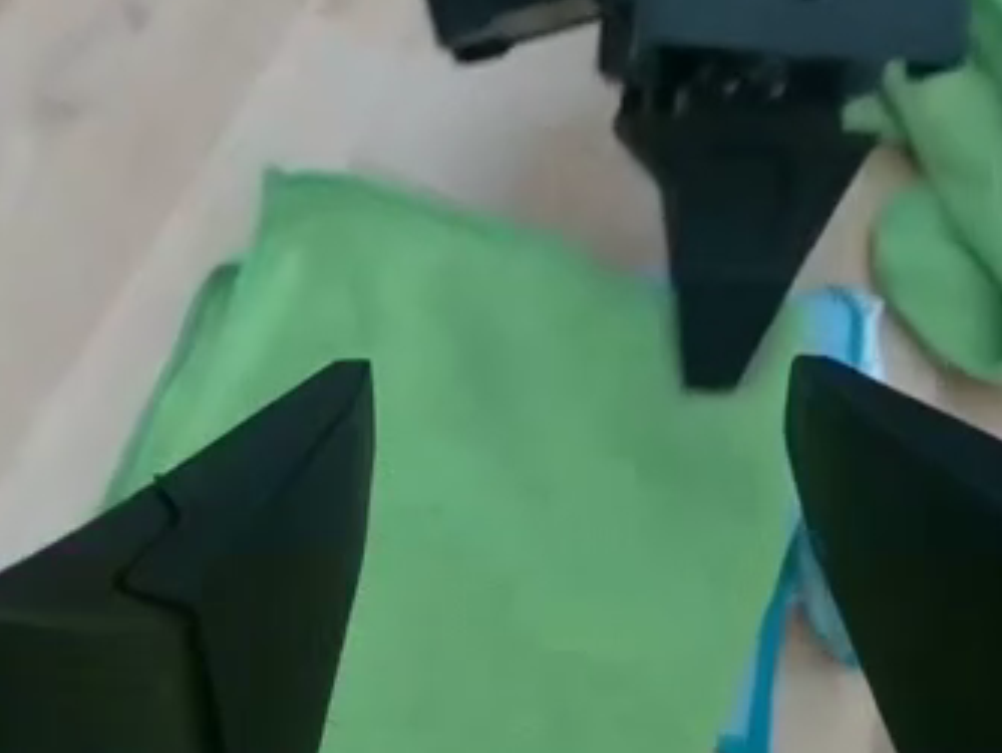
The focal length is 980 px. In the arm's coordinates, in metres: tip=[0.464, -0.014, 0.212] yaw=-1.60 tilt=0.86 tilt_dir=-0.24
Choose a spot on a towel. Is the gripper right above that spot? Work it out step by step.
Towel: pixel (428, 411)
Where the gripper would land: (381, 615)
Gap right in the picture: about 0.009 m
Gap up in the picture: about 0.055 m
Picture right, in the arm's axes = (cos(yaw), sin(yaw)) = (cos(-1.60), sin(-1.60)) = (-0.029, -1.000)
Picture up, in the arm's axes = (-sin(yaw), cos(yaw)) = (1.000, -0.029)
Move = gap right * picture right + gap up * picture up = 0.009 * (-0.029, -1.000) + 0.055 * (1.000, -0.029) = (0.055, -0.011) m
Target = tip + move = (0.464, -0.014) + (0.055, -0.011) = (0.519, -0.025) m
Length of the move = sqrt(0.055^2 + (-0.011)^2) = 0.056 m
Lined up (within 0.02 m)? 0.056 >= 0.02, so no
